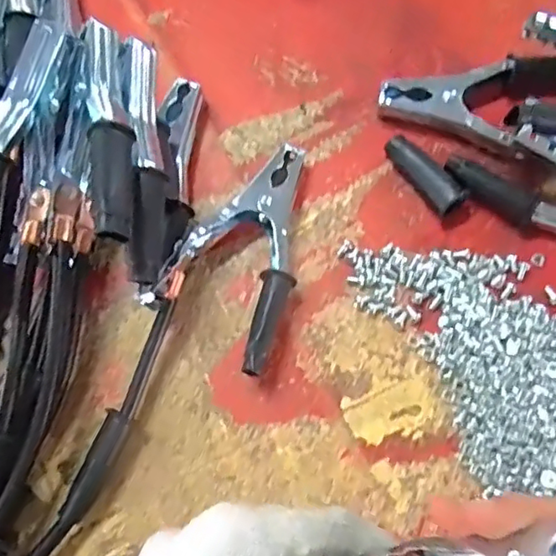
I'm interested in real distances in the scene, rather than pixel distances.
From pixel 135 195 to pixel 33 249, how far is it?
0.082 m

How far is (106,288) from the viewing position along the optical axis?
1.222ft

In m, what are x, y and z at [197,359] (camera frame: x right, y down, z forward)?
(-0.049, 0.050, 0.355)

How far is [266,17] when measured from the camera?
1.400 feet

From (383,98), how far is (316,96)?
50 millimetres

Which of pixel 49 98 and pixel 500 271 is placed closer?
pixel 49 98

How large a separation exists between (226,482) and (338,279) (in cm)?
13.9

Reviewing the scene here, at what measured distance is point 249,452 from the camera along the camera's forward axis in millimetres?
339

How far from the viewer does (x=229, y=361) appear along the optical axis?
1.165ft

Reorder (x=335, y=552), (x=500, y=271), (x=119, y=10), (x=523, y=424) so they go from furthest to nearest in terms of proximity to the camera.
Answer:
1. (x=119, y=10)
2. (x=500, y=271)
3. (x=523, y=424)
4. (x=335, y=552)

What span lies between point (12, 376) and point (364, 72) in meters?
0.303

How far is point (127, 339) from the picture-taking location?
360 millimetres

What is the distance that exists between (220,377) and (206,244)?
8.4 centimetres

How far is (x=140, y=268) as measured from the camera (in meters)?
0.302

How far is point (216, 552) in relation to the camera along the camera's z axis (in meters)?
0.224

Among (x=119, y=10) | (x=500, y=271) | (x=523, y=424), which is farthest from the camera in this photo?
(x=119, y=10)

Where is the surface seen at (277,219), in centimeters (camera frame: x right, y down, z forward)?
(0.0, -3.6, 36.0)

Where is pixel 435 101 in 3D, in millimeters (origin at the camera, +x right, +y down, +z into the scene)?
(103, -115, 379)

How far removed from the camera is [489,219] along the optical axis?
0.374 m

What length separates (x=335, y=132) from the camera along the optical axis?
0.400 metres

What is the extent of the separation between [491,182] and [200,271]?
190 millimetres

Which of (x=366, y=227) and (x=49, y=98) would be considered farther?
(x=366, y=227)

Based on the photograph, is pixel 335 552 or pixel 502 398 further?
pixel 502 398
